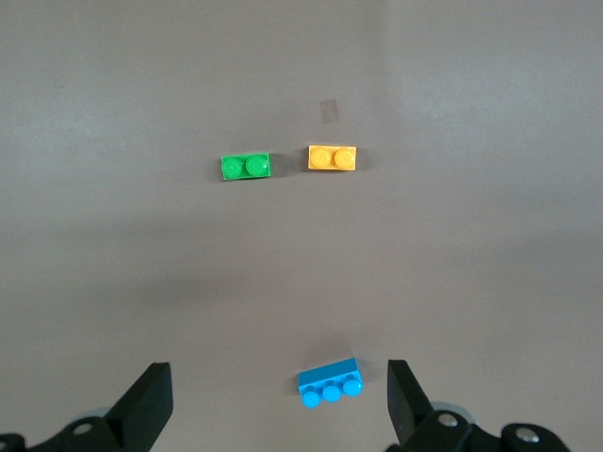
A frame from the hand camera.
How far is the blue brick located at (327, 381) from where the picture was taken? Answer in cm. Tell me briefly.
Answer:
54.2 cm, roughly.
how wide is the green brick located at (246, 165), more than 1.2 cm?
Answer:
Yes.
What width must the gripper clear to close on the blue brick located at (327, 381)? Answer in cm. Tell me briefly.
Answer:
5.7 cm or so.
What length does the small yellow two-stud plastic block have? Answer in cm. Tell me briefly.
Answer:
close to 6.0 cm
Not the length, the width: how wide is the small yellow two-stud plastic block? Answer in cm. Tell me briefly.
Answer:
I'd put it at 3.1 cm.
